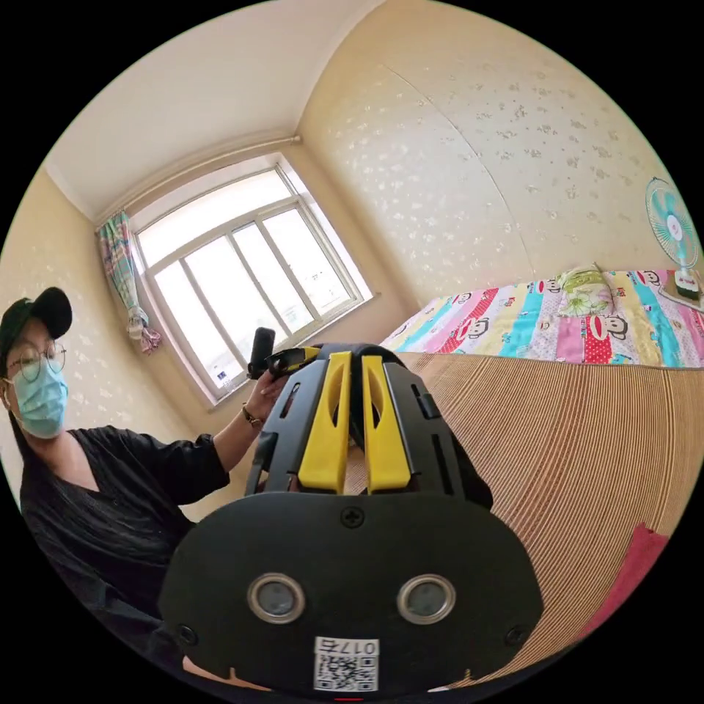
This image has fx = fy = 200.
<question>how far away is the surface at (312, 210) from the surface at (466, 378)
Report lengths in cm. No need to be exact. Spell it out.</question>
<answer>Two hundred twenty-one centimetres.</answer>
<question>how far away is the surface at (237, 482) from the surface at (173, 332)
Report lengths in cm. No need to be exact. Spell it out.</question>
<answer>One hundred fifty-three centimetres.</answer>
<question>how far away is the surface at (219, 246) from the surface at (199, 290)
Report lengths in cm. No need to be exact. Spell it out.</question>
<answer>Forty-eight centimetres.</answer>
